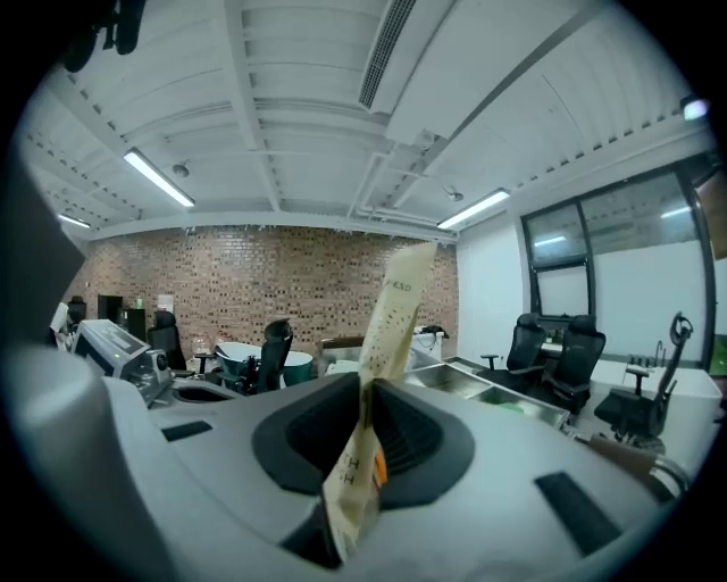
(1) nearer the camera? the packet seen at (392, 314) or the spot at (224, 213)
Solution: packet seen at (392, 314)
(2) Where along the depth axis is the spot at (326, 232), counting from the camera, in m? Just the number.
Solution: 2.573
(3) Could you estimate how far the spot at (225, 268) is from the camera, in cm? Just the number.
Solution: 213.9
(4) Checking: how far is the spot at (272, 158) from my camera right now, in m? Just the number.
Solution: 1.530
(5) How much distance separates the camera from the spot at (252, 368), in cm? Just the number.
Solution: 140.7
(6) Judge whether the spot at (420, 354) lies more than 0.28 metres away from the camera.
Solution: yes
